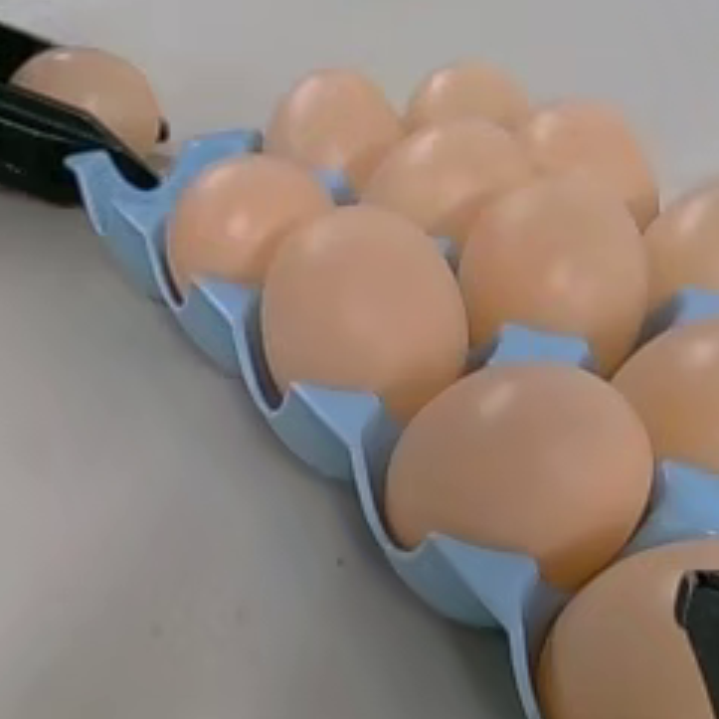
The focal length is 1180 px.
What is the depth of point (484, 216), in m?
0.269
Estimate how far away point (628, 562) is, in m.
0.188
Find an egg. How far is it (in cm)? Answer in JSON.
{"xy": [529, 460], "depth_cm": 20.0}
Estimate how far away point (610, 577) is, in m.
0.187
